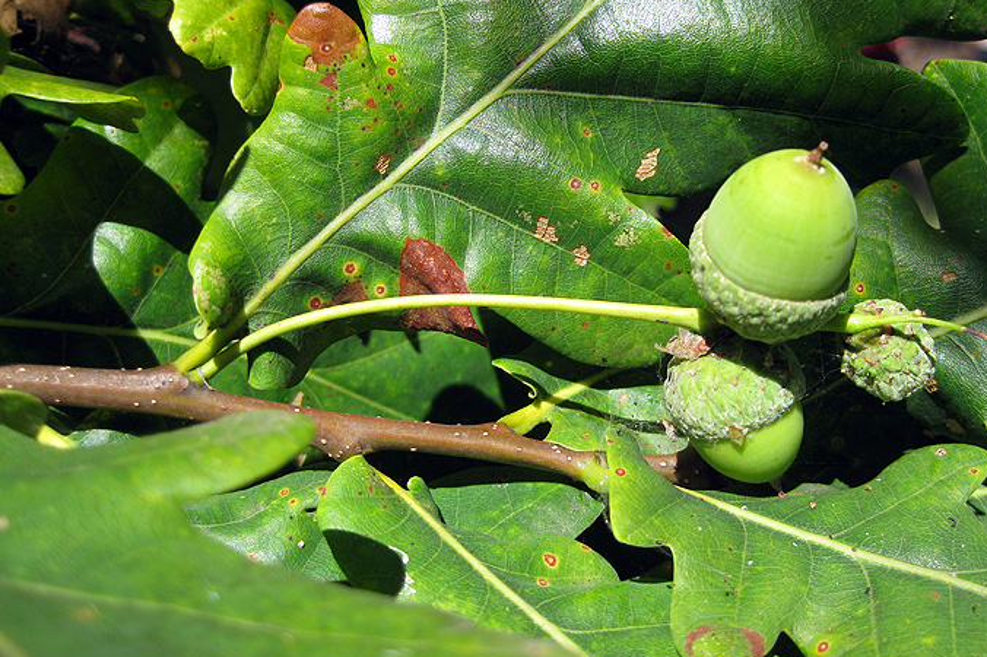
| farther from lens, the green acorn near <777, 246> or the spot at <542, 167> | The spot at <542, 167>. |
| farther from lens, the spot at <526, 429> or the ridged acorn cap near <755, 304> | The spot at <526, 429>. |
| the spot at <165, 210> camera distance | 0.17 metres. |
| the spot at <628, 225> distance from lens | 0.16 metres. |
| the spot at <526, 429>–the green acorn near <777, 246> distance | 0.05 metres. |
